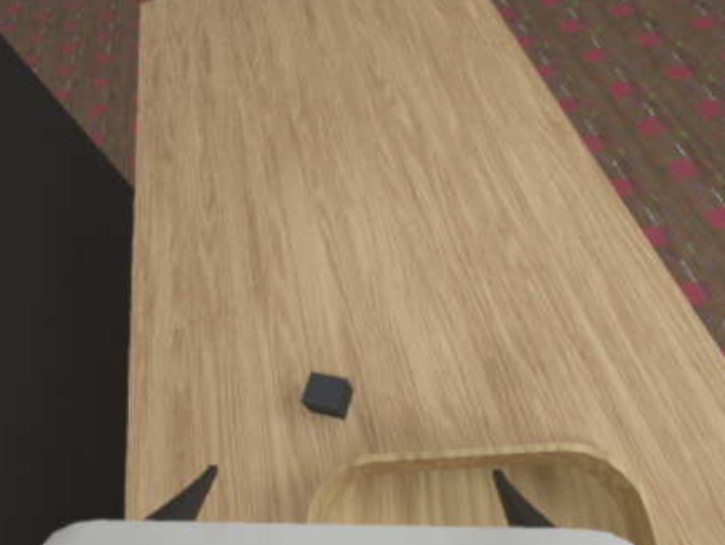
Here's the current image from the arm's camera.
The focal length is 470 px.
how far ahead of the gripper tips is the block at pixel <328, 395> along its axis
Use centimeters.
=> Still 20.2 cm.
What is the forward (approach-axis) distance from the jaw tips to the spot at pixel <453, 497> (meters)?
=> I'd say 0.159 m.
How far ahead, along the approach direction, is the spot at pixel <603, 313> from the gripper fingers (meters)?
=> It's 0.252 m.
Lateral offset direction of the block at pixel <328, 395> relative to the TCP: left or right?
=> That's left.
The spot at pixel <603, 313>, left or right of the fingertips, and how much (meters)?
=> Probably 0.204 m to the right.
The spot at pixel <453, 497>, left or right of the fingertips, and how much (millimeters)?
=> That's 67 mm to the right.
